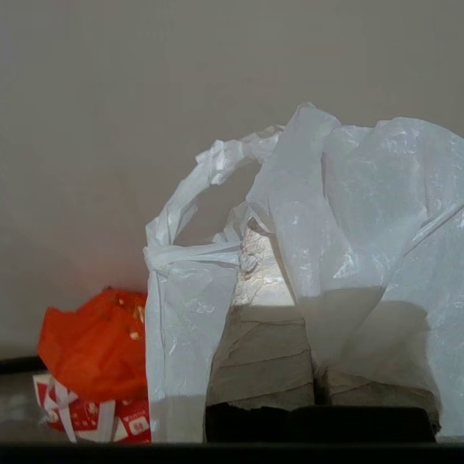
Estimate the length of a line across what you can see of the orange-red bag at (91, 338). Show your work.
Real span: about 17.5 cm
Edges: (91, 298), (92, 400)
Span in pixels = sqrt((92 - 91)^2 + (400 - 298)^2) = 102 px
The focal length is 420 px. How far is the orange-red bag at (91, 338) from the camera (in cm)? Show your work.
Depth = focal length * real span / span in pixels = 420 * 17.5 / 102 = 72.1 cm
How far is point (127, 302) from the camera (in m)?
0.75
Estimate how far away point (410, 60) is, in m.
0.56
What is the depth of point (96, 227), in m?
0.71
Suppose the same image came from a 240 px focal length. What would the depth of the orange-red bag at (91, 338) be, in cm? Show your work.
Depth = focal length * real span / span in pixels = 240 * 17.5 / 102 = 41.2 cm
